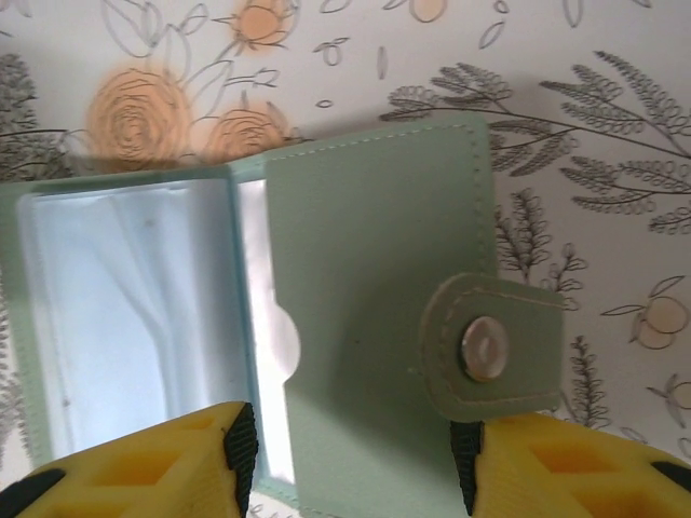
camera to pixel column 31, row 117 distance pls
In mm, please. Return JSON.
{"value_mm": 149}

I'd like the distance from the camera to pixel column 265, row 245. In mm, please. Return JSON.
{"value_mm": 126}

Would you say pixel column 43, row 292 sits under 73 mm away from the camera? Return JSON.
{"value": false}

Assess if pixel column 241, row 284 is at a larger distance from the camera than pixel column 654, row 146. Return JSON.
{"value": true}

How far is pixel column 431, row 261 away from pixel column 89, row 205, in mm? Return JSON.
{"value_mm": 105}

How far is pixel column 89, row 205 from me, looking through this camera, in mm? Return JSON.
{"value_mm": 128}

